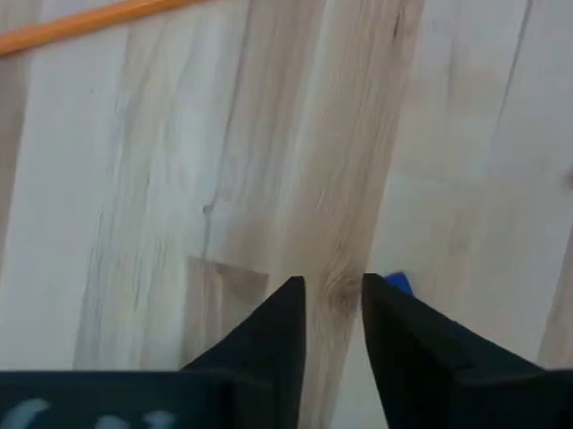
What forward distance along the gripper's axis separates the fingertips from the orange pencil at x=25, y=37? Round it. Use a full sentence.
Only counting the approach direction, the orange pencil at x=25, y=37 is forward of the fingertip plane by 10 cm.
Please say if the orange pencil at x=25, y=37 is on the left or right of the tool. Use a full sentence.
With respect to the fingers, the orange pencil at x=25, y=37 is located on the left.
